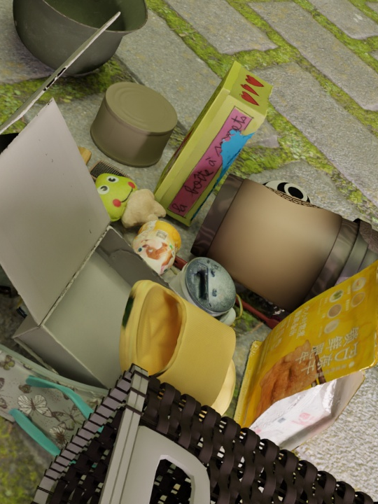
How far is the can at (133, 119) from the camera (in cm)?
104.7
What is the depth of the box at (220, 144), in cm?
94.8
